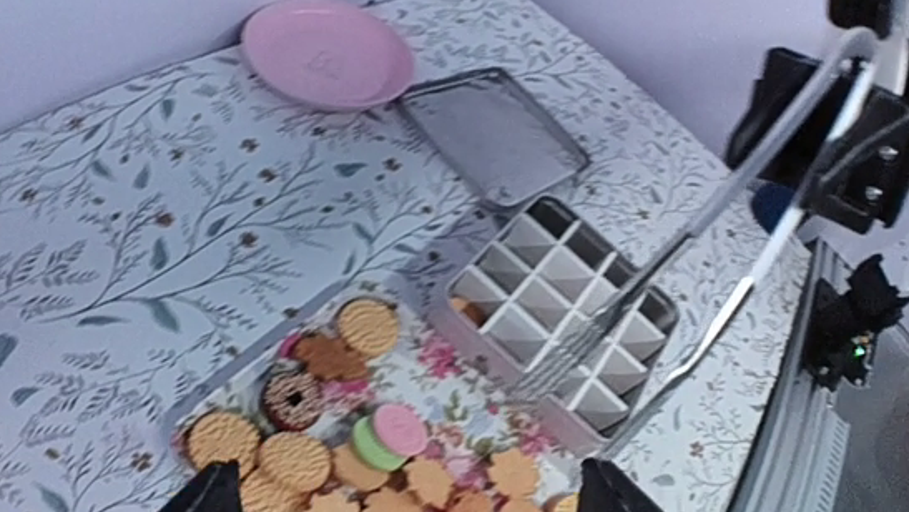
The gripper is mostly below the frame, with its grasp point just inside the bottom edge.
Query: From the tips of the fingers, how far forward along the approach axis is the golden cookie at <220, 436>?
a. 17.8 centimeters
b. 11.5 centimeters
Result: a
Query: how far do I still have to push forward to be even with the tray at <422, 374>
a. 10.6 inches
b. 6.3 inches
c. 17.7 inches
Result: a
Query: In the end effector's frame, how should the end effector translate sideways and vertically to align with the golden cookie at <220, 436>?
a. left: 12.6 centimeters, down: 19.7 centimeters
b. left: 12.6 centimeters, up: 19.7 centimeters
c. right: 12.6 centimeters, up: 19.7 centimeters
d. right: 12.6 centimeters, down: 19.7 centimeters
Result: a
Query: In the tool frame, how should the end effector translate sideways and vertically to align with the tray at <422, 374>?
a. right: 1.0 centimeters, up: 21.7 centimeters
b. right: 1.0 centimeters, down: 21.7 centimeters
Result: b
